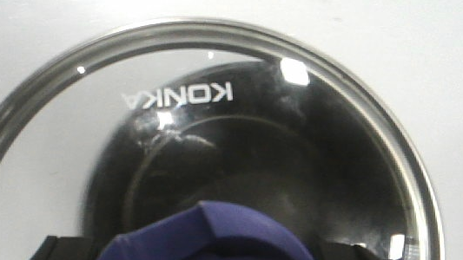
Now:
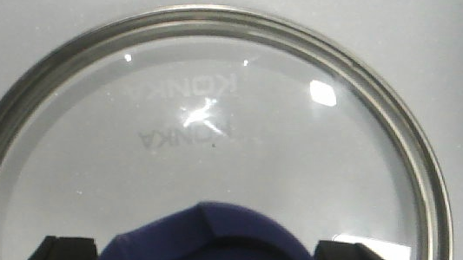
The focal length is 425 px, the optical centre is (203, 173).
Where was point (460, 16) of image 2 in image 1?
[53, 183]
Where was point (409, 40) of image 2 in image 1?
[28, 200]
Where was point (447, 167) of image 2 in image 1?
out of view
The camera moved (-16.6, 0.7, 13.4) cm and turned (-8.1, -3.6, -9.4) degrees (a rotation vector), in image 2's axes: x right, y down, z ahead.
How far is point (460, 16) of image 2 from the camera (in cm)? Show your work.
Match in image 1: (53, 183)
Lens distortion: small
Corrected for the turn = (53, 183) rotated by (8.1, 3.6, 9.4) degrees = (86, 101)
Disparity in x = 86 - 460 = -374 px
Pixels from centre = 86 - 203 = -117 px
Depth = (focal length × move right - pixels from centre × move ahead) / disparity = (425 × (-16.6) - (-117) × 13.4) / (-374) = (-7055 - (-1567.8)) / (-374) = -5487.2 / (-374) = 14.7 cm
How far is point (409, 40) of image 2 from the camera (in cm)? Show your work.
Match in image 1: (28, 200)
Lens distortion: small
Corrected for the turn = (28, 200) rotated by (8.1, 3.6, 9.4) degrees = (60, 114)
Disparity in x = 60 - 409 = -349 px
Pixels from centre = 60 - 203 = -143 px
Depth = (focal length × move right - pixels from centre × move ahead) / disparity = (425 × (-16.6) - (-143) × 13.4) / (-349) = (-7055 - (-1916.2)) / (-349) = -5138.8 / (-349) = 14.7 cm
